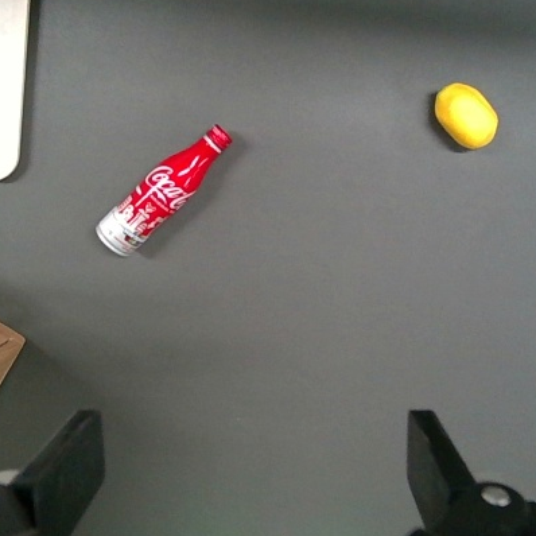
What is the Euclidean distance between the yellow lemon at <466, 113> and the red bottle at <166, 187>? A rough figure will do. Write numbers in words. Fourteen inches.
Compute the depth of the red bottle at <166, 187> in camera coordinates. A rough figure will do. Write numbers in words. Twenty-three inches.
From this photo, how wide is the yellow lemon at <466, 113>? A rough figure will do. Write numbers in words. Two inches.
From this photo, how wide is the red bottle at <166, 187>? A rough figure will do. Write numbers in words. Two inches.
Tell me how long the yellow lemon at <466, 113> is, end to end. A rough figure will do. Write numbers in words. Three inches.
